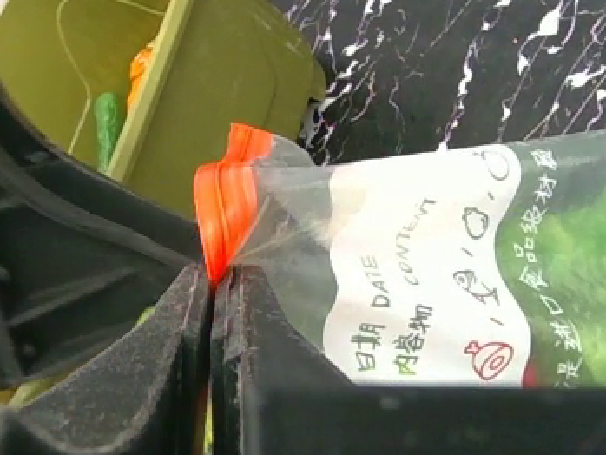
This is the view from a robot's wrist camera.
Find the depth of point 63,294.
Answer: 10in.
Estimate the camera's range to point 400,139.
Answer: 20in.
Need depth of point 134,117 from the camera.
Answer: 17in.
Am I right that point 403,79 is closer to the camera than point 389,289, or not? (Y/N)
Answer: N.
Check whether point 214,35 lies at a greater depth than point 353,327. (Y/N)
Answer: Y.
how far between point 403,79 and point 400,139
Answer: 2in.
How far is point 134,117 away from point 353,327?
Answer: 11in.
